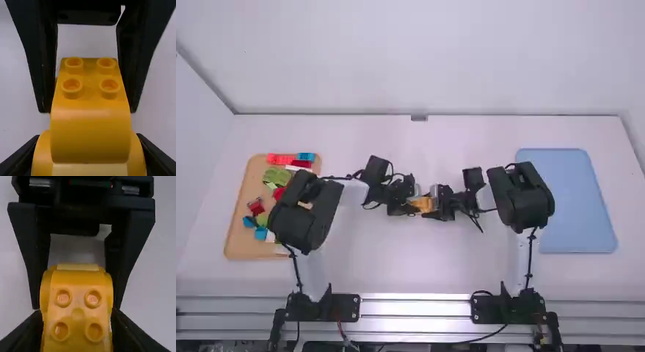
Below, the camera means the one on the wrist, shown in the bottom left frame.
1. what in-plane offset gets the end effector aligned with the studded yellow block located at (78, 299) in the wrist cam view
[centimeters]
right by 0.0 centimeters; up by 1.7 centimeters
